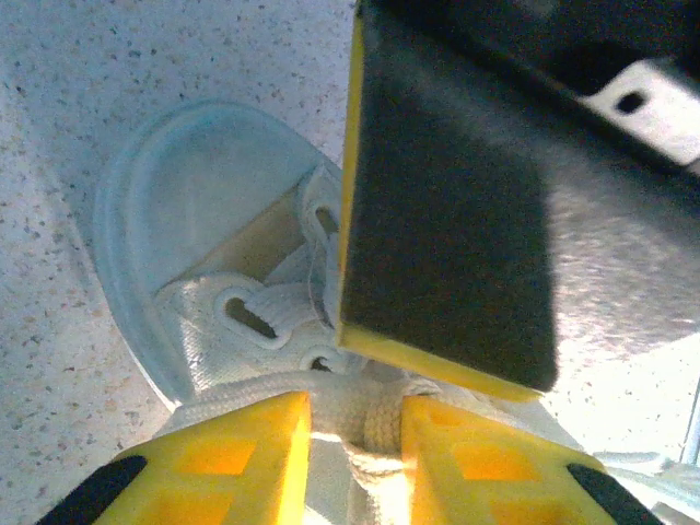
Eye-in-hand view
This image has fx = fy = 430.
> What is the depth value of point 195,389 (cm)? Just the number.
12.5
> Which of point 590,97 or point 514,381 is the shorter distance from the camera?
point 590,97
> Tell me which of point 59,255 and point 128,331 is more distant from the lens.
point 59,255
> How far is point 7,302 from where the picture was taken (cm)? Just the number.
14.6
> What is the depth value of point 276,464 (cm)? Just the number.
6.3
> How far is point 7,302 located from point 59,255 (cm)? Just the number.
2.2
